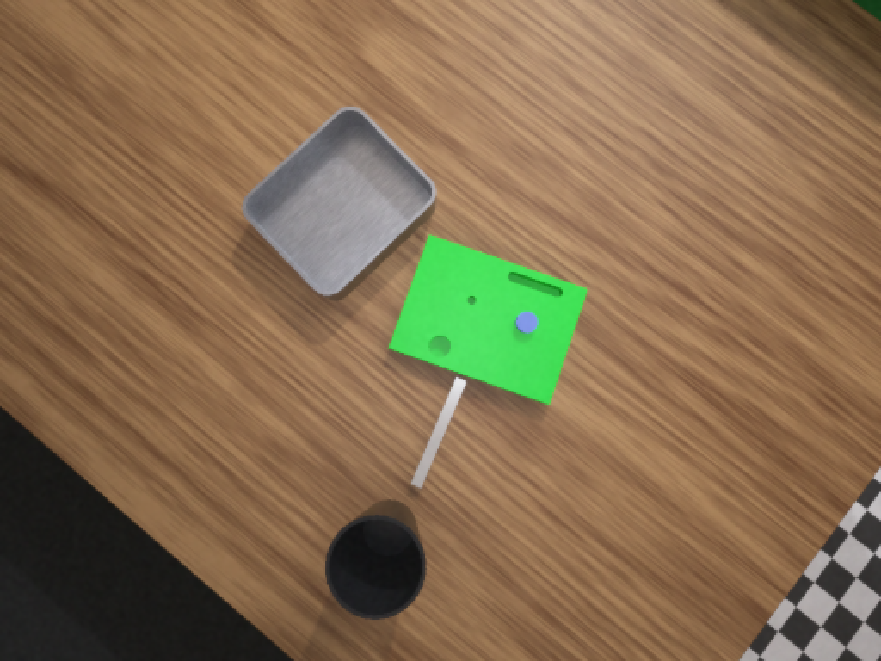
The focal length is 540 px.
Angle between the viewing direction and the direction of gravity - 5°
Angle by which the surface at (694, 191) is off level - 0°
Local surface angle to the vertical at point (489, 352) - 90°
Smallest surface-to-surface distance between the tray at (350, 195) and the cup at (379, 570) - 0.175 m
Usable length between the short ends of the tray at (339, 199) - 0.129 m
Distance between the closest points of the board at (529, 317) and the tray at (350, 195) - 0.013 m
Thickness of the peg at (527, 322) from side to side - 0.018 m
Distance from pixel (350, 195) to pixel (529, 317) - 0.194 m
